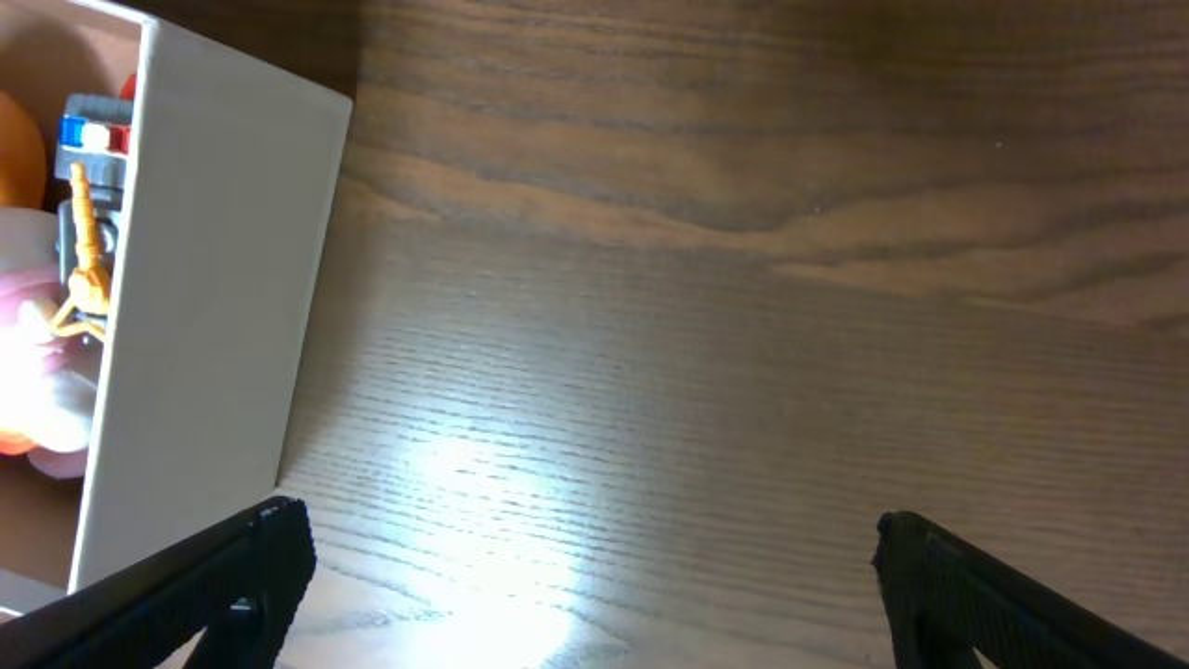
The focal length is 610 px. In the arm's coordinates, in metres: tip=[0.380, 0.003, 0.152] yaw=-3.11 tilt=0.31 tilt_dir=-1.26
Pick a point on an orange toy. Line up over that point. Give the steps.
Orange toy: pixel (26, 177)
Spot straight below the gripper: (624, 362)
Gap right in the image ≈ -0.247 m
Gap up in the image ≈ 0.077 m
Image right, in the arm's axes = (cos(yaw), sin(yaw)) = (cos(-3.11), sin(-3.11)) = (-1.000, -0.032)
Image up, in the arm's axes = (-sin(yaw), cos(yaw)) = (0.032, -1.000)
Move = gap right * image right + gap up * image up = -0.247 * (-1.000, -0.032) + 0.077 * (0.032, -1.000) = (0.249, -0.069) m
New position = tip + move = (0.380, 0.003) + (0.249, -0.069) = (0.629, -0.066) m
Length of the move = sqrt(0.249^2 + (-0.069)^2) = 0.258 m
Already lined up (within 0.02 m)? 0.258 >= 0.02, so no
